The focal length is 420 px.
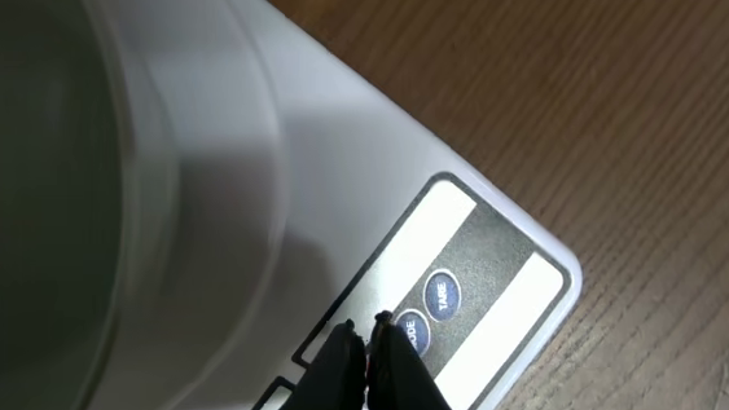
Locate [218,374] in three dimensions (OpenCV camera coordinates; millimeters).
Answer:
(-40, 46, 115)

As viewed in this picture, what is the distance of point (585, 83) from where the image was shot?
0.457 feet

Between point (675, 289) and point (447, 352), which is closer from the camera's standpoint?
point (447, 352)

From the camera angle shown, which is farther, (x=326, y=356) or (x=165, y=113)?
(x=165, y=113)

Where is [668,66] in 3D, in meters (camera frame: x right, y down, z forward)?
(0.104, -0.047, 0.141)

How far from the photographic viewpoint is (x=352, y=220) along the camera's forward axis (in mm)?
115

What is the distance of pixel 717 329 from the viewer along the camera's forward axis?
0.480ft

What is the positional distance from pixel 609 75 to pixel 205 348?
0.499 ft

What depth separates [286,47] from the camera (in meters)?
0.112

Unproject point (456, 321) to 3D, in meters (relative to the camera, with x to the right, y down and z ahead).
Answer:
(0.027, 0.034, 0.123)

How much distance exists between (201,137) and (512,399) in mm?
130

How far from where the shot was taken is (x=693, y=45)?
0.462 ft

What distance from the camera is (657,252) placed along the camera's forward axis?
14.4 cm

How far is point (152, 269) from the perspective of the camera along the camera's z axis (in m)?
0.107

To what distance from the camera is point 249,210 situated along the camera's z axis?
0.110m

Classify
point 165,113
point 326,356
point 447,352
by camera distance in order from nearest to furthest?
point 326,356, point 165,113, point 447,352

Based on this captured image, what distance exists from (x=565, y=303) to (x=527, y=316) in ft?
0.042

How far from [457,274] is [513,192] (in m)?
0.038

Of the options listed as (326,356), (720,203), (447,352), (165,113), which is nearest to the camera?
(326,356)

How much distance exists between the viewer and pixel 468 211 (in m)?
0.119

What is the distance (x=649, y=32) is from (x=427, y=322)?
0.123 metres

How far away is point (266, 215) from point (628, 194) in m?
0.121

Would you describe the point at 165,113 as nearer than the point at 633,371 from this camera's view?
Yes
